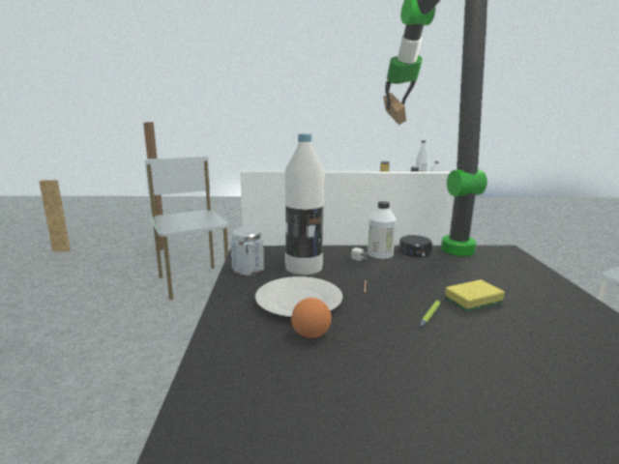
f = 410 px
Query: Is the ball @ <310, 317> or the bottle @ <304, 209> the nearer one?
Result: The ball
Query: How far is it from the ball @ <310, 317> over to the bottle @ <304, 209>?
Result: 30.1 cm
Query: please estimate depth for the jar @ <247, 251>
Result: 89.6 cm
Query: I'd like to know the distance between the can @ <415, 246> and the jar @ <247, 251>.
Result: 42.9 cm
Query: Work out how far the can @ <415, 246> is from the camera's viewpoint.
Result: 103.4 cm
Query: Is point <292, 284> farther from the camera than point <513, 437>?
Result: Yes
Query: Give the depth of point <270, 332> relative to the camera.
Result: 70.0 cm
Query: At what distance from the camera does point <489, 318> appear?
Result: 75.2 cm
